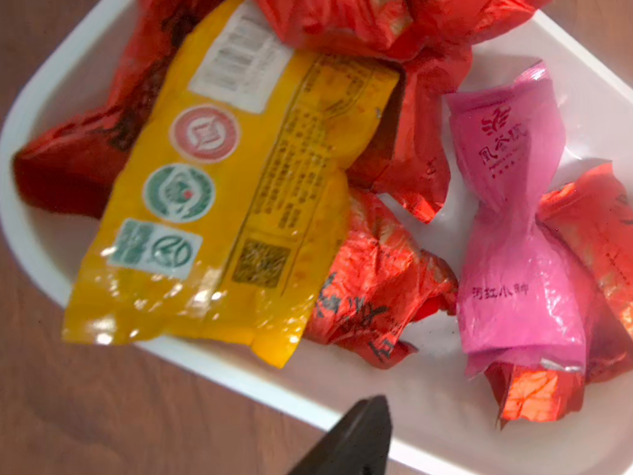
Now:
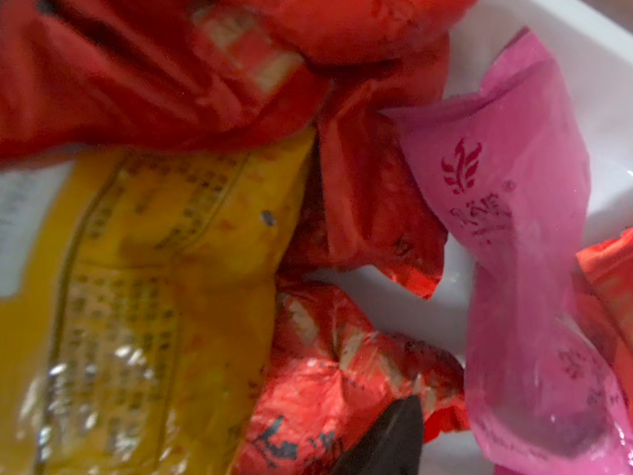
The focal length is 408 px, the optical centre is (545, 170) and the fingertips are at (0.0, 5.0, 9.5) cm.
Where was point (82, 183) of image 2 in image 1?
[299, 63]
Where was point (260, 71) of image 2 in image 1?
[391, 24]
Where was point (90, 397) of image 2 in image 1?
[279, 187]
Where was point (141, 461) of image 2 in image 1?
[294, 240]
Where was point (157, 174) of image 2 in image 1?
[333, 69]
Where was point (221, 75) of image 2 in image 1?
[378, 20]
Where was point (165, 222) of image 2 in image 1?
[338, 94]
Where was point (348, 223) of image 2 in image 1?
[409, 136]
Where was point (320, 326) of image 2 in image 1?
[366, 216]
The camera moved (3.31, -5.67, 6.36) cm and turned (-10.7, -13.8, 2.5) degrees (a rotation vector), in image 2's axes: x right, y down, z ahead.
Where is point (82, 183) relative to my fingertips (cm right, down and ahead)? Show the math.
Same point in image 1: (299, 63)
Lens distortion: small
Corrected for the turn = (299, 63) rotated by (10.7, 13.8, -2.5) degrees = (402, 2)
Parallax in x = 402 - 82 = 320 px
Pixels from centre = 402 - 545 = -143 px
Depth = (focal length * move right - pixels from centre * move ahead) / parallax = (408 * 3.31 - (-143) * 6.36) / 320 = (1350.48 - (-909.48)) / 320 = 2259.96 / 320 = 7.1 cm
Right of the camera = (x - centre x) * depth / focal length = (82 - 545) * 7.1 / 408 = -8.1 cm
Down from the camera = (y - centre y) * depth / focal length = (183 - 170) * 7.1 / 408 = 0.2 cm
Offset = (right, down, depth) - fingertips = (-8.1, 0.2, 7.1) - (0.0, 5.0, 9.5) = (-8.1, -4.8, -2.4) cm
Between the fingers? no
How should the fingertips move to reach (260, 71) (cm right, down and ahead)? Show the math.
Same point in image 1: (391, 24)
Lens distortion: small
Corrected for the turn = (391, 24) rotated by (10.7, 13.8, -2.5) degrees = (480, -51)
Parallax in x = 480 - 260 = 220 px
Pixels from centre = 480 - 545 = -65 px
Depth = (focal length * move right - pixels from centre * move ahead) / parallax = (408 * 3.31 - (-65) * 6.36) / 220 = (1350.48 - (-413.4)) / 220 = 1763.88 / 220 = 8.0 cm
Right of the camera = (x - centre x) * depth / focal length = (260 - 545) * 8.0 / 408 = -5.6 cm
Down from the camera = (y - centre y) * depth / focal length = (71 - 170) * 8.0 / 408 = -1.9 cm
Offset = (right, down, depth) - fingertips = (-5.6, -1.9, 8.0) - (0.0, 5.0, 9.5) = (-5.6, -6.9, -1.5) cm
Between the fingers? no
